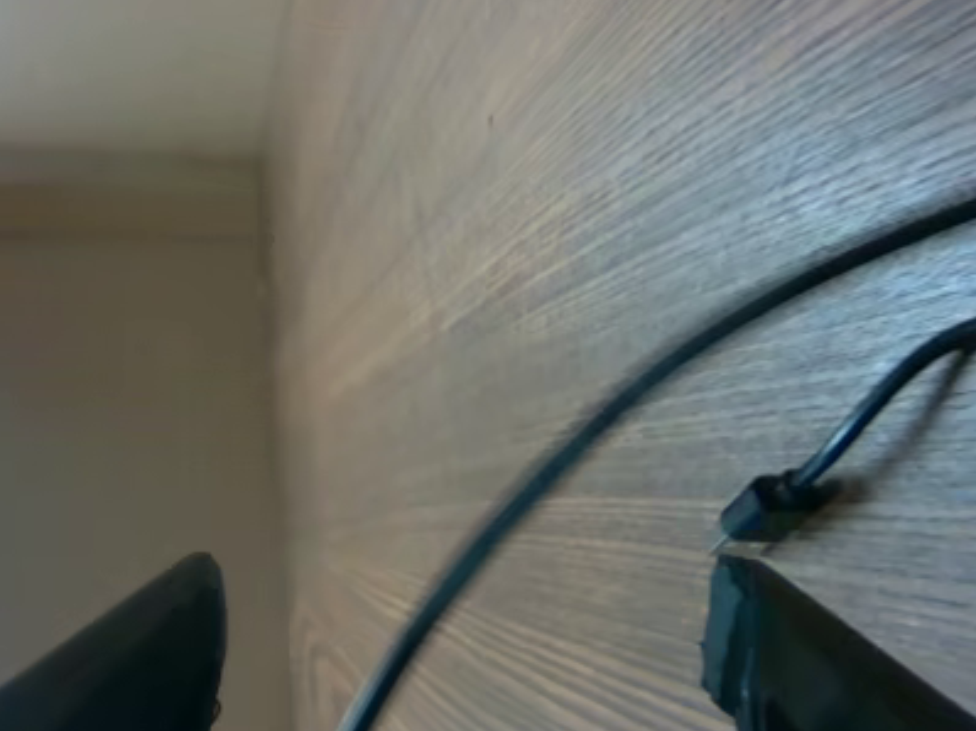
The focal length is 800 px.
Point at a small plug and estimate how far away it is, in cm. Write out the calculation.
Location: (771, 509)
Edges: (741, 491), (786, 536)
Size in the image = sqrt((786 - 741)^2 + (536 - 491)^2) = 64 px
Actual size ≈ 1.3 cm
Depth = focal length * actual size / size in the image = 800 * 1.3 / 64 = 16.2 cm
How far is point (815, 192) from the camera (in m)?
0.16
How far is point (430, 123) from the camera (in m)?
0.38
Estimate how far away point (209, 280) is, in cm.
97.8
